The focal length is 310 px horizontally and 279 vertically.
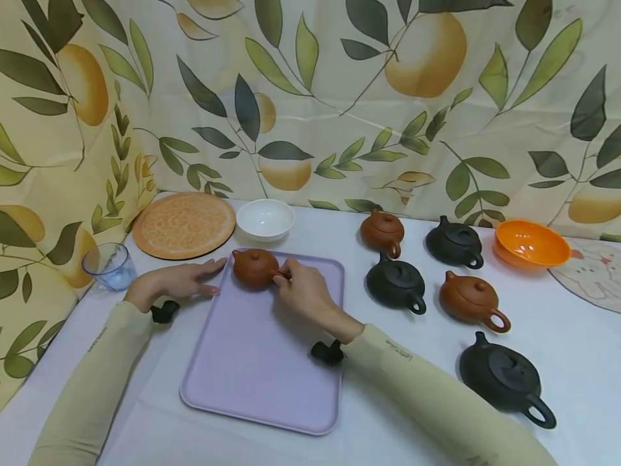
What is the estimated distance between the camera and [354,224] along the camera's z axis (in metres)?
0.670

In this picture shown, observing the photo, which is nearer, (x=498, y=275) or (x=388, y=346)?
(x=388, y=346)

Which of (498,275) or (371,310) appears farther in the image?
(498,275)

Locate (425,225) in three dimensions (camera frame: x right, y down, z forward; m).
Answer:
(0.236, -0.018, 0.696)

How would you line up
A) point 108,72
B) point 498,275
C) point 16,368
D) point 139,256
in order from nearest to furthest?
point 16,368 < point 108,72 < point 139,256 < point 498,275

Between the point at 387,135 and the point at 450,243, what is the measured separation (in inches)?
9.58

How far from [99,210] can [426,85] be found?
0.558 meters

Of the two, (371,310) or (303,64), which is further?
(371,310)

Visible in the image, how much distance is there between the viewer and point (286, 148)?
1.901 ft

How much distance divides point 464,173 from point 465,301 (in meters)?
0.249

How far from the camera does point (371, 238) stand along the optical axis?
0.615 metres

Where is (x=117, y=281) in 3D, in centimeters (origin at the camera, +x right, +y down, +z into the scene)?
(-33.9, 9.5, 50.1)

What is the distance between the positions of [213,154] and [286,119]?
0.174 metres

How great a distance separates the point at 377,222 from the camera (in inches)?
23.78

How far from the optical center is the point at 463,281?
20.35 inches

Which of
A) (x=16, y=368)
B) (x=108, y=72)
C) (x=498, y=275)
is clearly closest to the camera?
(x=16, y=368)

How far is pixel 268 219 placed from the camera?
59.9 cm

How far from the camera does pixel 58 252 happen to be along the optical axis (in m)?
0.407

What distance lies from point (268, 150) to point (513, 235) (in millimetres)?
480

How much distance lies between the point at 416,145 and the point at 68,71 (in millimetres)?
520

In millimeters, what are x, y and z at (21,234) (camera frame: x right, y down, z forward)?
(-373, 2, 349)

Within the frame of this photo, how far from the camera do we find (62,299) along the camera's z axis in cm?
43.0

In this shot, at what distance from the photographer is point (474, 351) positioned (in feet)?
1.557
